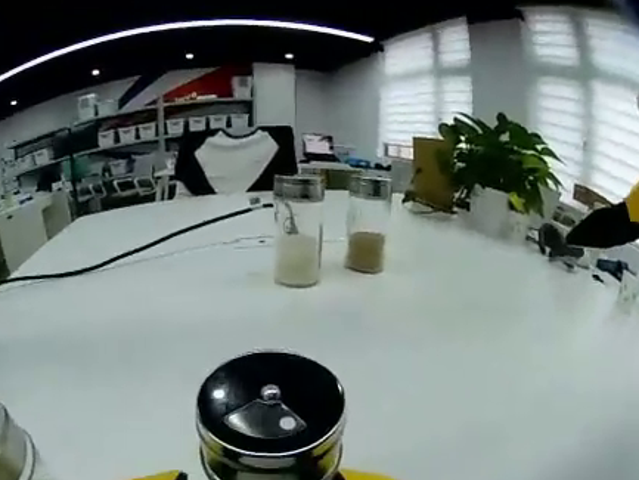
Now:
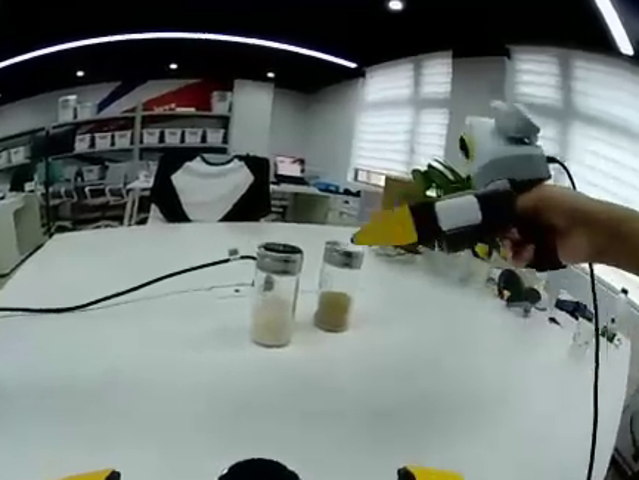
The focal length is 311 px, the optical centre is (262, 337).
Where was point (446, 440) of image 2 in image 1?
[502, 380]
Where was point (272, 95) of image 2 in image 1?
[293, 76]
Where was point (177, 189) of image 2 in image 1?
[201, 163]
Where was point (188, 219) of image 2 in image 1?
[214, 191]
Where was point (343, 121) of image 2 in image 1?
[366, 97]
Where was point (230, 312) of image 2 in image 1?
[255, 259]
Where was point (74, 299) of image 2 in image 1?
[92, 261]
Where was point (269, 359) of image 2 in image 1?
[296, 298]
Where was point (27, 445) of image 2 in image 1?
[23, 392]
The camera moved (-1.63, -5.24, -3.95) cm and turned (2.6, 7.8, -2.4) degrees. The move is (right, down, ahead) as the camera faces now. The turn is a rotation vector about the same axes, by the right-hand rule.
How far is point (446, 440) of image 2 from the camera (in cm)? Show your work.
In image 1: (502, 380)
Lens distortion: too large to triangulate
Depth by eye: about 27.2 cm
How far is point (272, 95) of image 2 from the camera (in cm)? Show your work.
In image 1: (293, 76)
Lens distortion: too large to triangulate
Depth by eye: about 386.7 cm
